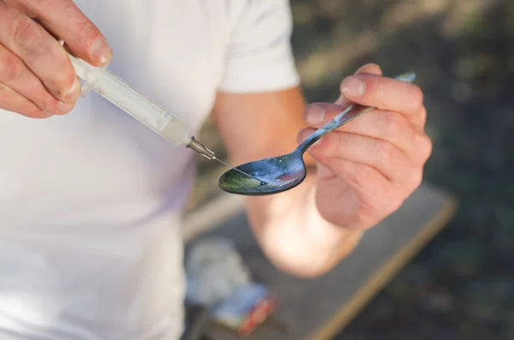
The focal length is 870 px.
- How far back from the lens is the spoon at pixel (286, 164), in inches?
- ~20.9 inches
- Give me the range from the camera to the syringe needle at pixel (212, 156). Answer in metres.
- ~0.521 metres
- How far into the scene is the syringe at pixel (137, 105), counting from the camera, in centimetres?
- ~50.6 centimetres
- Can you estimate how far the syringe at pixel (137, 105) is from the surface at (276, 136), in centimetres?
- ~18.9 centimetres
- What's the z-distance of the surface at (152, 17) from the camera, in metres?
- ~0.569 metres
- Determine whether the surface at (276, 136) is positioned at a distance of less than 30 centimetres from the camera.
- no
